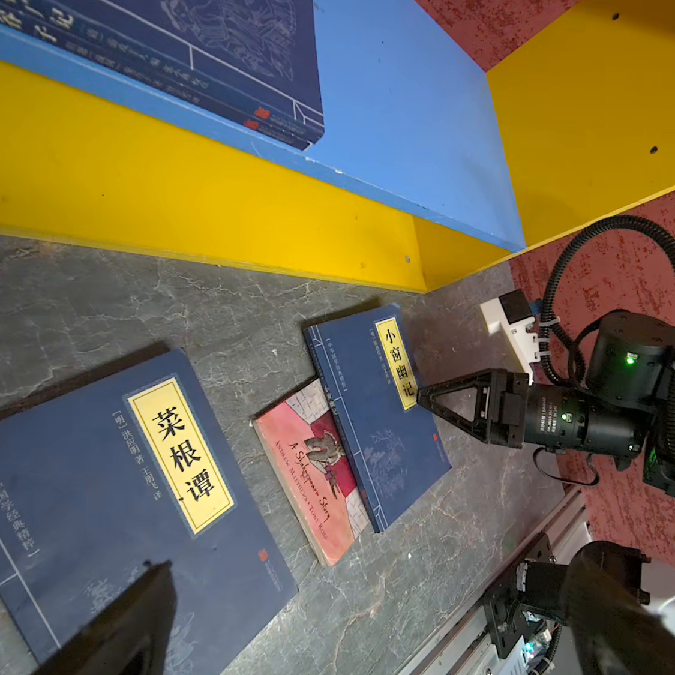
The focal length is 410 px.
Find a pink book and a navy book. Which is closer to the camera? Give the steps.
Pink book: pixel (296, 428), depth ≈ 33.8 cm
Navy book: pixel (96, 485), depth ≈ 22.9 cm
Depths: 22.9 < 33.8
Closer: navy book
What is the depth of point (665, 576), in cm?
42.9
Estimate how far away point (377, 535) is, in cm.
38.7
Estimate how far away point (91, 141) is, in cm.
26.6
